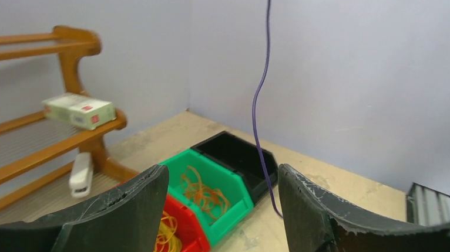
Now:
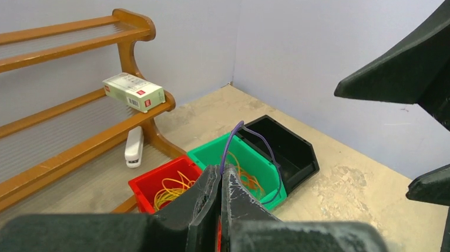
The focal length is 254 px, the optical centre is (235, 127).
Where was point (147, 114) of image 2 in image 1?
[94, 131]
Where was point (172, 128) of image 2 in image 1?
[126, 155]
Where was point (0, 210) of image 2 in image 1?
out of view
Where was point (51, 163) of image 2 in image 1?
out of view
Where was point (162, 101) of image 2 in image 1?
[112, 117]
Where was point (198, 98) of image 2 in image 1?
[153, 125]
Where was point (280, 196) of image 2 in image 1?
[247, 206]
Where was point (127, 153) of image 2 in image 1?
[72, 180]
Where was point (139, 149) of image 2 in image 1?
[88, 176]
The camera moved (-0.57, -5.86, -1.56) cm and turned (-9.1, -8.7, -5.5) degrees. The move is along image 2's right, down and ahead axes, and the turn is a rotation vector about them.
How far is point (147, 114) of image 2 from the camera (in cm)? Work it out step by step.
Match in image 1: (94, 131)
Lens distortion: small
With the camera's turn undone = (94, 131) rotated by (9.1, 8.7, 5.5) degrees = (141, 80)
Disparity in y = 80 - 114 = -34 px
Pixels from centre = 80 - 127 = -47 px
Depth = (focal length * move down - pixels from centre * move ahead) / disparity = (254 * (-5.86) - (-47) * (-1.56)) / (-34) = (-1488.44 - 73.32) / (-34) = -1561.76 / (-34) = 45.9 cm
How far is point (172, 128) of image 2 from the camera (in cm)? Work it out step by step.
Match in image 1: (126, 155)
Lens distortion: small
With the camera's turn undone = (126, 155) rotated by (9.1, 8.7, 5.5) degrees = (169, 106)
Disparity in y = 106 - 128 = -22 px
Pixels from centre = 106 - 127 = -21 px
Depth = (focal length * move down - pixels from centre * move ahead) / disparity = (254 * (-5.86) - (-21) * (-1.56)) / (-22) = (-1488.44 - 32.76) / (-22) = -1521.2 / (-22) = 69.1 cm
